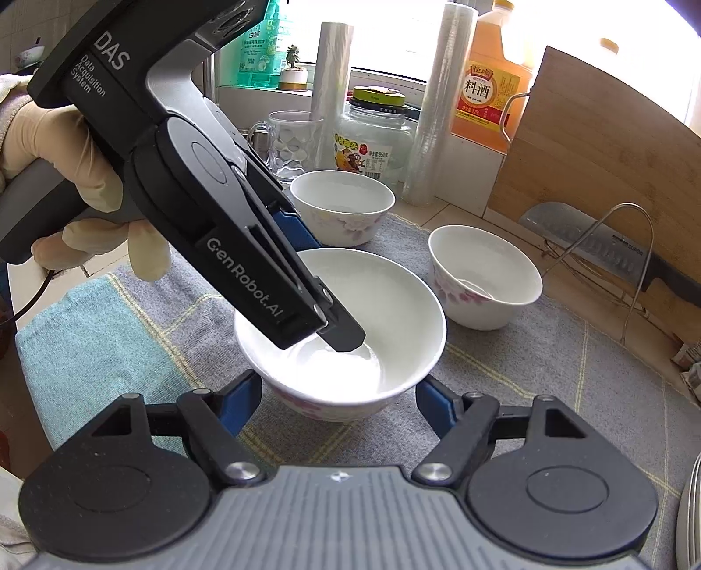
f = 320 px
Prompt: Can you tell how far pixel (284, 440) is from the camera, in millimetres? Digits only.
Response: 180

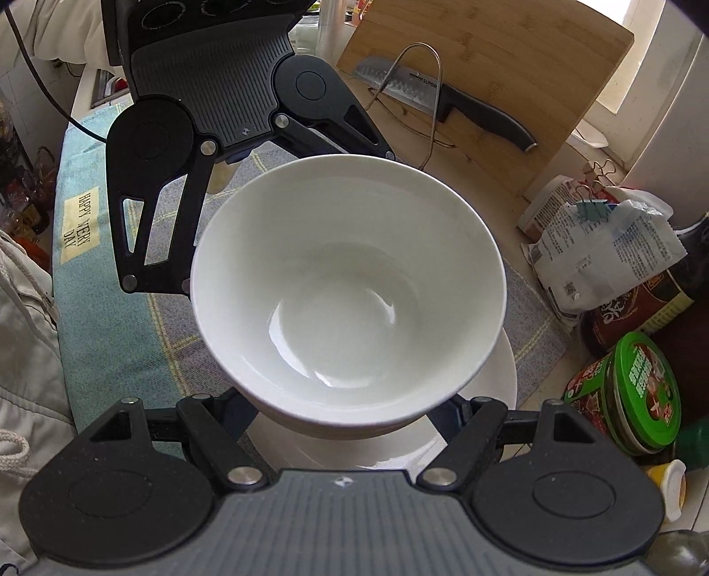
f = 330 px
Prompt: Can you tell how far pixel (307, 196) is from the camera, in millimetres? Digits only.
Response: 129

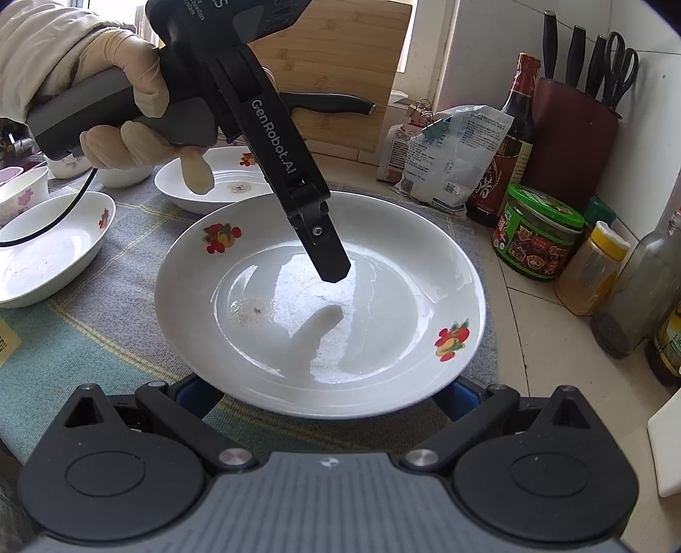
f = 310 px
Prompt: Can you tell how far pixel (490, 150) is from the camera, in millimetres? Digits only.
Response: 314

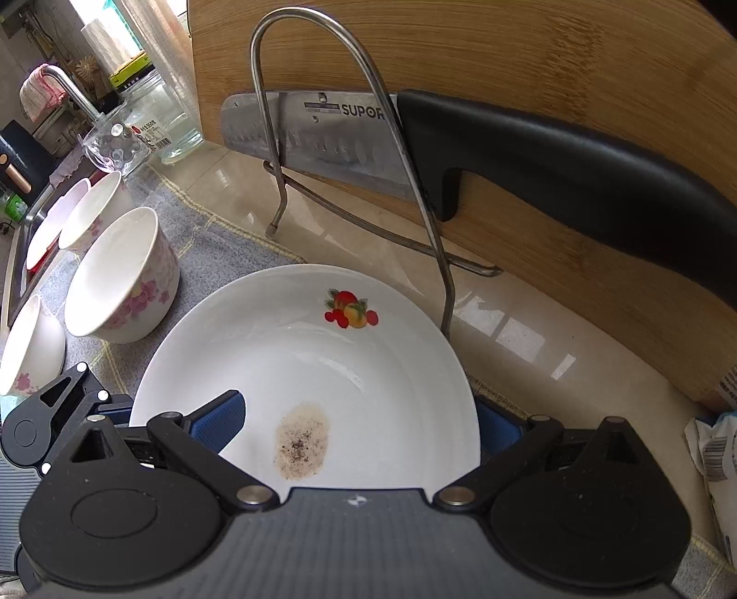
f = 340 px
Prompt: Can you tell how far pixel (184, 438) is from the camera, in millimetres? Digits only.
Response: 74

